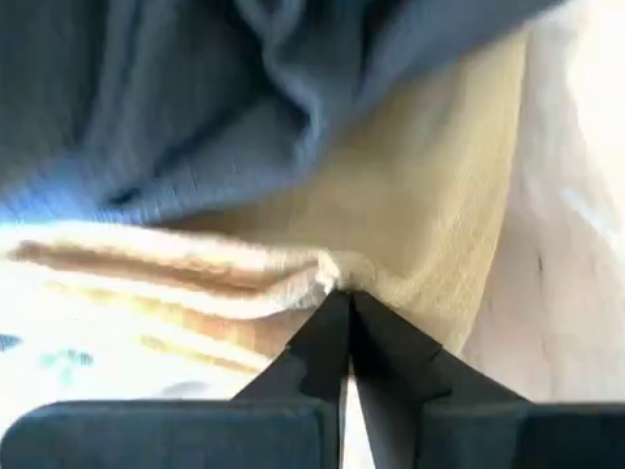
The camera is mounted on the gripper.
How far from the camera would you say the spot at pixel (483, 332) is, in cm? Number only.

12.2

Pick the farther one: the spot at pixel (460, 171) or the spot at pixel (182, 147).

spot at pixel (460, 171)

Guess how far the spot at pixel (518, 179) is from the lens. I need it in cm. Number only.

13.7

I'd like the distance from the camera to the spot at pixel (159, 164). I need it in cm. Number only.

9.3

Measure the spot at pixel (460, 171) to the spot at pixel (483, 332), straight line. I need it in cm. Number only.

4.8

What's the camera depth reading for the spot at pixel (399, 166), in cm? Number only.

12.9

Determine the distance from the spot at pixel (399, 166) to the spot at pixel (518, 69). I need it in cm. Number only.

4.9

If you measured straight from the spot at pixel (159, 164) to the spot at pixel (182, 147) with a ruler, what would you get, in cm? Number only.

0.6

